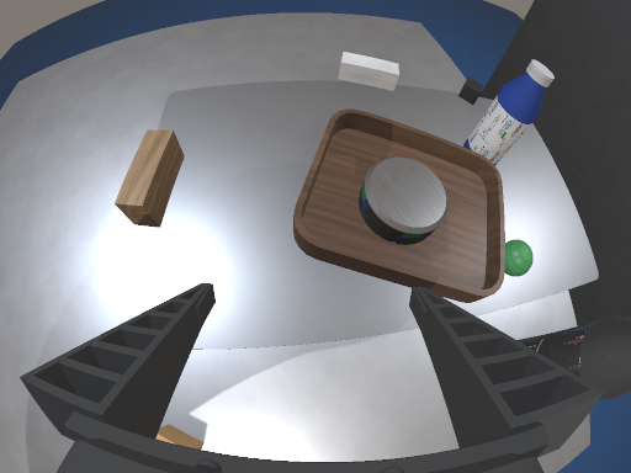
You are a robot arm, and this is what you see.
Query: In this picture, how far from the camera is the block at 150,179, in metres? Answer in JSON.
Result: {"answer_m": 0.235}
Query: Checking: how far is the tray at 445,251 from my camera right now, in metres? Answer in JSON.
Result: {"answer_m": 0.277}
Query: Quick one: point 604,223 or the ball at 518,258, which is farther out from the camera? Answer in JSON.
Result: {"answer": "point 604,223"}
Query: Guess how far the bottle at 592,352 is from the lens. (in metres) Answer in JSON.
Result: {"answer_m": 0.123}
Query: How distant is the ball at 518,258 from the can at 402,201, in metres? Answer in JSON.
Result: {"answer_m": 0.136}
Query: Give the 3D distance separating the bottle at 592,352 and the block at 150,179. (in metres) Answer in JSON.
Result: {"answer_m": 0.375}
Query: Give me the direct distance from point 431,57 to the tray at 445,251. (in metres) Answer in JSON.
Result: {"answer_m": 0.389}
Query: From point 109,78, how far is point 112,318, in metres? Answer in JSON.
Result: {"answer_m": 0.405}
